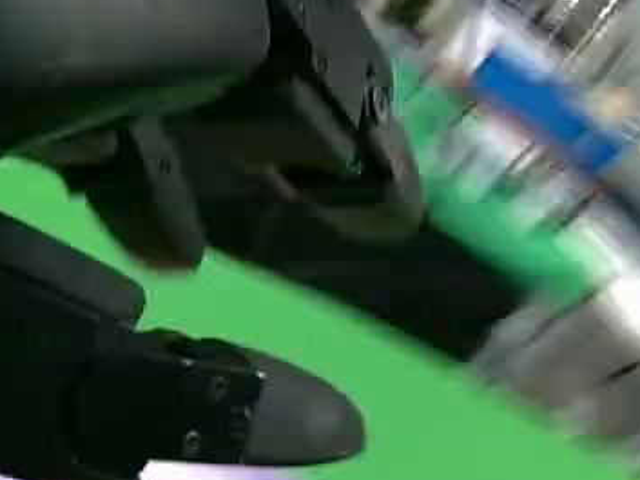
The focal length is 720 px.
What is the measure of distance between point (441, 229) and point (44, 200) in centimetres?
58.2

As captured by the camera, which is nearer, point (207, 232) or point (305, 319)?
point (305, 319)

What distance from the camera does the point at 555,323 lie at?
1.019m

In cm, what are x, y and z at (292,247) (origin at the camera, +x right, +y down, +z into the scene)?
(-3.7, 1.0, 94.9)

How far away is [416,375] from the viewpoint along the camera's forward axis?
0.606 m

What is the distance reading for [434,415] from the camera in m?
0.561

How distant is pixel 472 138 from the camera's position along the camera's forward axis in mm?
953

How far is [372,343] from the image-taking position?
0.607 meters

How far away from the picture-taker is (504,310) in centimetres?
100.7

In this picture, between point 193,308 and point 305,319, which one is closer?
point 193,308

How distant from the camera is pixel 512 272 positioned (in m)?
0.973

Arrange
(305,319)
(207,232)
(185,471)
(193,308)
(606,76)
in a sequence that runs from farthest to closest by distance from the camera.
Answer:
(606,76) → (207,232) → (305,319) → (193,308) → (185,471)

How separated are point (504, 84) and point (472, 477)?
2.153 feet

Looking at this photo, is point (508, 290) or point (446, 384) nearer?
point (446, 384)

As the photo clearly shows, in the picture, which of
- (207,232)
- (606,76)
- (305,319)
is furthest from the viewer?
(606,76)

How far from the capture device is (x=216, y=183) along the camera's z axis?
2.925 feet

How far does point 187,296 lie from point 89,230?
0.082m

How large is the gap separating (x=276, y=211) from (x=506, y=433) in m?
0.428

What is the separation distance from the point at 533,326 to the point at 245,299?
23.81 inches

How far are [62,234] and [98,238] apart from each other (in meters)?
0.029

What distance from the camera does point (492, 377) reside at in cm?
106.6

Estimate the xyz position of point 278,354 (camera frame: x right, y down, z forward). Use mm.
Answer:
(-29, 80, 499)

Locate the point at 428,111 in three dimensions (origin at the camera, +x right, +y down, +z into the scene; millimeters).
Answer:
(187, -223, 1258)
